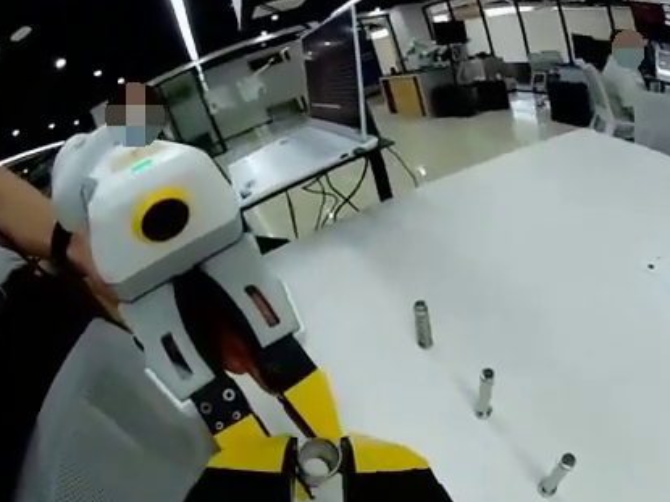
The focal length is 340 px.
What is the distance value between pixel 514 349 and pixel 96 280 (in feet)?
1.238

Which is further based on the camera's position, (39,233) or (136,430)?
(136,430)

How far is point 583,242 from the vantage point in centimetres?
41.6

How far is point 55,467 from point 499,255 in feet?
1.850

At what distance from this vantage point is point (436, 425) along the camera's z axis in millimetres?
268

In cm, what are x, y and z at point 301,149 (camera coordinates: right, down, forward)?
(-6.6, -20.7, 66.9)

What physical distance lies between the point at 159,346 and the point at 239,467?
0.287 feet

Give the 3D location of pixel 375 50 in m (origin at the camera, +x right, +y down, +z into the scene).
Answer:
(0.765, -3.605, 5.362)

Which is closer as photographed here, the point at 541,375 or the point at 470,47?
the point at 541,375

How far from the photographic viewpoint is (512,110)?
4354 mm

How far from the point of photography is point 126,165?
122 mm

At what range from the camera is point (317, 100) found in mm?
730

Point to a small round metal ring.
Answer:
(320, 460)

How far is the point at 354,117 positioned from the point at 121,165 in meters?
0.497

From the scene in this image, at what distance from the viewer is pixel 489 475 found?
0.692 ft

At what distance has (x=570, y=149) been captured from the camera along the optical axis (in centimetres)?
73.2

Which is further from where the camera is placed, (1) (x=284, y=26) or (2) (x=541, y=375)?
(1) (x=284, y=26)

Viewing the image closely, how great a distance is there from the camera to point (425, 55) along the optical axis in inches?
185.37
